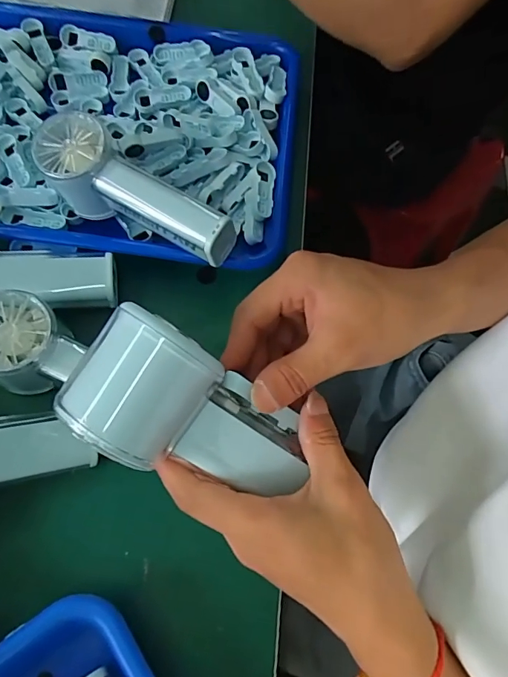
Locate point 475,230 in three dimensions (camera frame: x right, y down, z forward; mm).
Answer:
(640, -312, 1275)

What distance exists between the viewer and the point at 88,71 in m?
0.407

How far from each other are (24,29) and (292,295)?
397 mm

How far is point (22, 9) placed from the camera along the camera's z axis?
40.1cm

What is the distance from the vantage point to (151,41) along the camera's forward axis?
0.410m

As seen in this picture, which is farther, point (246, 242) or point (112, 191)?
point (246, 242)

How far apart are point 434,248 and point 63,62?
75.4 cm

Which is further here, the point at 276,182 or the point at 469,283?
the point at 276,182

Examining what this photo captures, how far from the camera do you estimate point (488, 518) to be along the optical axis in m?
0.226

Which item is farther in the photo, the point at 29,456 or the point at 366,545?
the point at 29,456

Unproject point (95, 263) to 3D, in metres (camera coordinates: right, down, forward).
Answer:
(-0.116, -0.055, 0.324)

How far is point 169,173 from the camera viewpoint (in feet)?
1.193

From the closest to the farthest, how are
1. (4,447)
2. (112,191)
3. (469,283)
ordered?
(469,283) < (4,447) < (112,191)

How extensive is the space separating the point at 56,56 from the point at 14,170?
135 mm

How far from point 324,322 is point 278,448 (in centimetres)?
6.8

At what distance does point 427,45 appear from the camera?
15.51 inches

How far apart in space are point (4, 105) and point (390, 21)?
34.0 centimetres

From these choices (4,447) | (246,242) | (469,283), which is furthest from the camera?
(246,242)

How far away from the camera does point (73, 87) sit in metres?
0.398

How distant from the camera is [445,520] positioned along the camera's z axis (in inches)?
10.37

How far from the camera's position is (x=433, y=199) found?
0.774 metres

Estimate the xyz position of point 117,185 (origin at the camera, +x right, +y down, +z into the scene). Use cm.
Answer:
(-9.5, -10.6, 30.8)

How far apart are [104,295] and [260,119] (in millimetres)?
200
